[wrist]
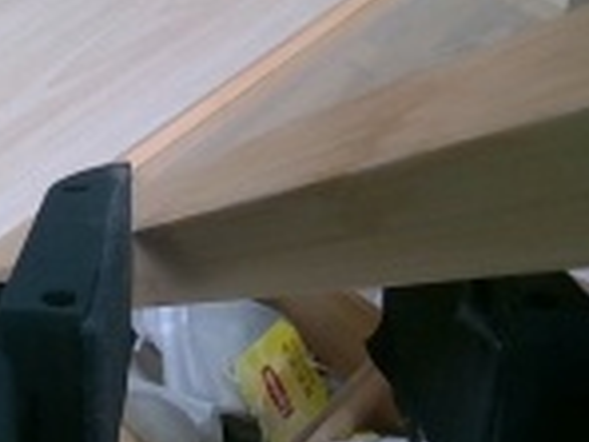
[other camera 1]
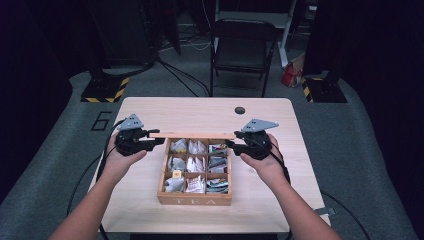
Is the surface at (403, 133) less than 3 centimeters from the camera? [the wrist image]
no
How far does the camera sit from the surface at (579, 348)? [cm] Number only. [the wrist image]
7.9
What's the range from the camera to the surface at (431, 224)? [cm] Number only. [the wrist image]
7.5
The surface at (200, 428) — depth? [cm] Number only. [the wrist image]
20.4
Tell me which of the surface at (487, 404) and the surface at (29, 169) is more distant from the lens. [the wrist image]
surface at (29, 169)
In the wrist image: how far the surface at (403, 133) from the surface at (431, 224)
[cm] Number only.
0.8
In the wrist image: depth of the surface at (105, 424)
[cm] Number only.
7.9
